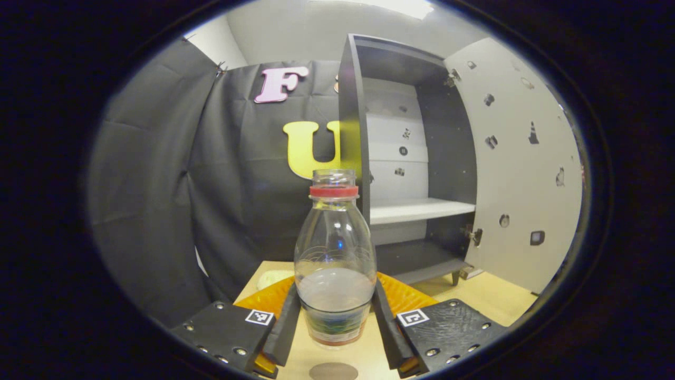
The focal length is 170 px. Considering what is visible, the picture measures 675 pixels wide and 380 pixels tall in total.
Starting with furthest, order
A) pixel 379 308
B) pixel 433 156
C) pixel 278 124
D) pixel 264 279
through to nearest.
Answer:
pixel 278 124, pixel 433 156, pixel 264 279, pixel 379 308

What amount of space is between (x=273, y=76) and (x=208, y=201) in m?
0.900

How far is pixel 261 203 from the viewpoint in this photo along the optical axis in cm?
71.3

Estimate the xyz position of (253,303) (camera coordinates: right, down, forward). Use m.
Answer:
(-0.056, 0.085, 0.081)

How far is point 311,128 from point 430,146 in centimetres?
56.7

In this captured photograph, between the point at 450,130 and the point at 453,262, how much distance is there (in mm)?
536

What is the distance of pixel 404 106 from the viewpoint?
2.114ft

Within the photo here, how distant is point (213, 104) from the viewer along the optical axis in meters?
0.659

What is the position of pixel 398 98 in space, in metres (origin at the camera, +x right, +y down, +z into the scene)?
(0.298, -0.510, 0.640)

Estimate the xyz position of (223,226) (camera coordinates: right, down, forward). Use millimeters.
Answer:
(-548, 185, 674)

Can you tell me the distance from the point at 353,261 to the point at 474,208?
1.691ft

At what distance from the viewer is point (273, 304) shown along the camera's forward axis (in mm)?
84

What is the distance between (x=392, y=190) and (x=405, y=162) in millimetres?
148

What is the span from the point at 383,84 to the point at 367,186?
670mm

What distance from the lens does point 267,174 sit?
0.717 m

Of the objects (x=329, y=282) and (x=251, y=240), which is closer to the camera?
(x=329, y=282)

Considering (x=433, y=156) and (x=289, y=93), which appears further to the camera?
(x=289, y=93)

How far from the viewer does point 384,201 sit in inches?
23.38

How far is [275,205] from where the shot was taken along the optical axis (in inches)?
28.54

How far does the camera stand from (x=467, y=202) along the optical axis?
1.452ft

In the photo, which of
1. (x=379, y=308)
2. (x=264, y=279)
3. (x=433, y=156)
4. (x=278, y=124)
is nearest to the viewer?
(x=379, y=308)

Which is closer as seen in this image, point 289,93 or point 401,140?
point 401,140

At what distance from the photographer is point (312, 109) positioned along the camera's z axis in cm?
77.5
